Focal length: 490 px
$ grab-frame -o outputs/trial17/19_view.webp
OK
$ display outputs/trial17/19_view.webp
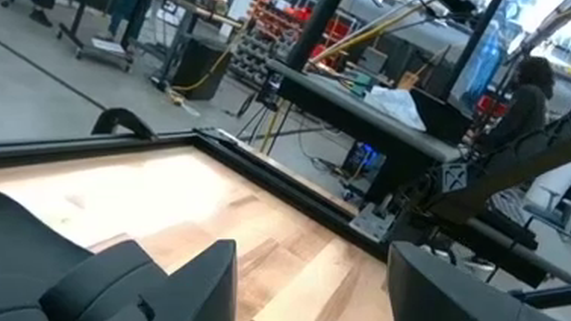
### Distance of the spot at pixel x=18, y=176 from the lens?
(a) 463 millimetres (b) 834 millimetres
a

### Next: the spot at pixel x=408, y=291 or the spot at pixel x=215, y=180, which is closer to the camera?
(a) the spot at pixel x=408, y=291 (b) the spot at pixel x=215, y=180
a

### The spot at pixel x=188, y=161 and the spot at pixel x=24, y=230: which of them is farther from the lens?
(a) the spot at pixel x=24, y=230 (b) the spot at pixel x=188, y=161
b

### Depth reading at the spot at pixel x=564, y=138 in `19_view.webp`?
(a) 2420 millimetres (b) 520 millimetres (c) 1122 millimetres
b

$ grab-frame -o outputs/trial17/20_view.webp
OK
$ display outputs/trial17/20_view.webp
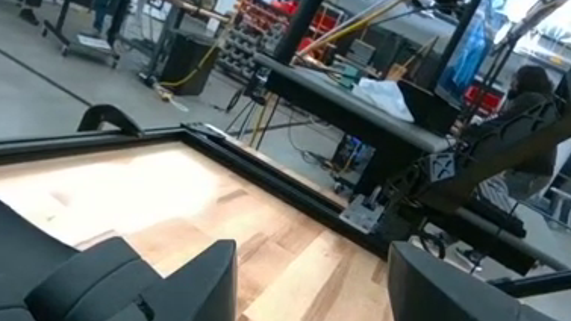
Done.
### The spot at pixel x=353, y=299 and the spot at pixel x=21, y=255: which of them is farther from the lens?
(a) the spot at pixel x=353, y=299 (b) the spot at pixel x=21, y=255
a

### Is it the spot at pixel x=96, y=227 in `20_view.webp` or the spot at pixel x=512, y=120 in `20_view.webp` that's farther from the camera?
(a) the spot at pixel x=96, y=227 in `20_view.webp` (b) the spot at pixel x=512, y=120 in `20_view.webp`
b

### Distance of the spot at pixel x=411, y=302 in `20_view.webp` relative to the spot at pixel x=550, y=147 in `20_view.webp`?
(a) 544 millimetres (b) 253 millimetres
a

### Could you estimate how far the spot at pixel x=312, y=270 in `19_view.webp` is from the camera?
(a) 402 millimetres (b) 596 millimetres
b

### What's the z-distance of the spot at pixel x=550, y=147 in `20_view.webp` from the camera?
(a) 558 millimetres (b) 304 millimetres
a

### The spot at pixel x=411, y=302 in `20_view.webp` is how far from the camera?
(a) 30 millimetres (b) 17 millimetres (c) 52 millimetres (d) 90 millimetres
d

